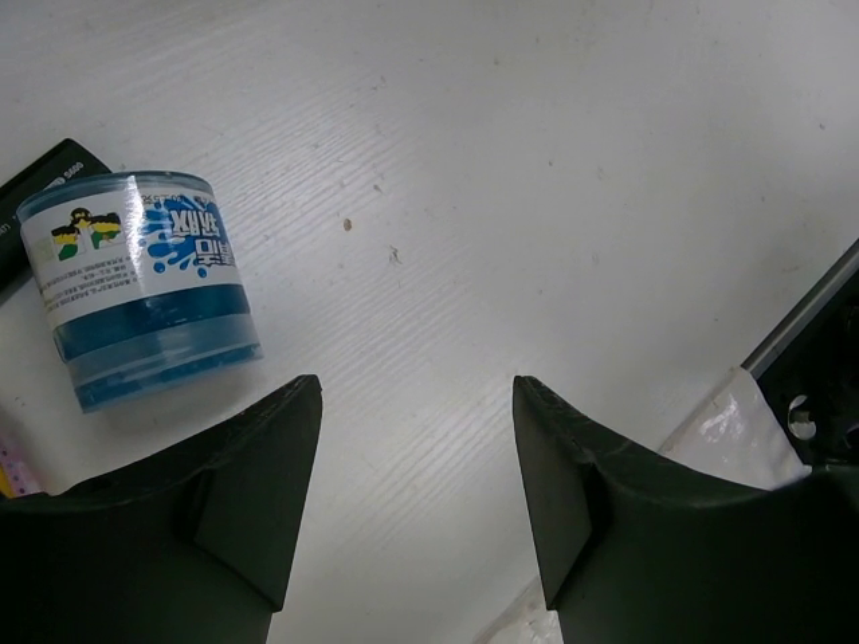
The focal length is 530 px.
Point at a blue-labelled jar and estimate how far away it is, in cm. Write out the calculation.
Pixel: (141, 283)
Endpoints: (104, 174), (171, 384)
Apparent size = sqrt((171 - 104)^2 + (384 - 174)^2) = 220 px
Physical size: about 6.9 cm
Depth = focal length * physical size / apparent size = 530 * 6.9 / 220 = 16.6 cm
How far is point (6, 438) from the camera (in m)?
0.199
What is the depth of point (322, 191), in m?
0.248
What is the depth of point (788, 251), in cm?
35.2
